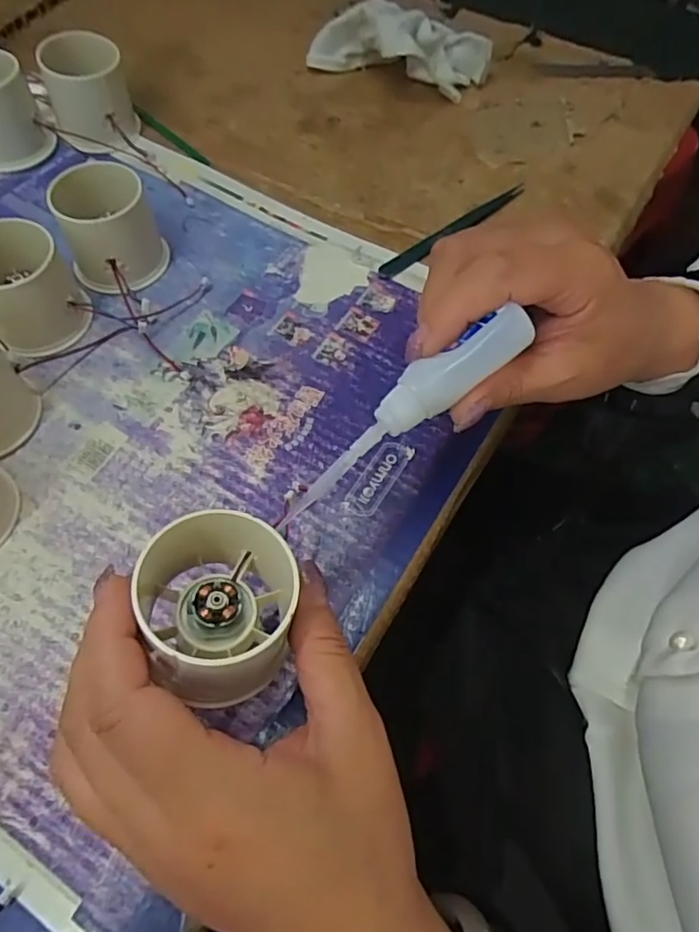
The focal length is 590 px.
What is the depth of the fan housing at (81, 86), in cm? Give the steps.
Edges: (71, 30), (109, 143)
True size across the view ≈ 8.0 cm
Size in pixels = sqrt((109 - 71)^2 + (143 - 30)^2) = 119 px
Distance from the camera = focal length * true size / size in pixels = 590 * 8.0 / 119 = 39.7 cm
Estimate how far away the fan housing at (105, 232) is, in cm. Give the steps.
Edges: (83, 162), (137, 291)
True size across the view ≈ 8.1 cm
Size in pixels = sqrt((137 - 83)^2 + (291 - 162)^2) = 140 px
Distance from the camera = focal length * true size / size in pixels = 590 * 8.1 / 140 = 34.1 cm
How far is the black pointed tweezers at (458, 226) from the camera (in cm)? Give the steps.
Edges: (380, 276), (523, 187)
True size across the view ≈ 11.0 cm
Size in pixels = sqrt((523 - 380)^2 + (276 - 187)^2) = 168 px
Distance from the camera = focal length * true size / size in pixels = 590 * 11.0 / 168 = 38.6 cm
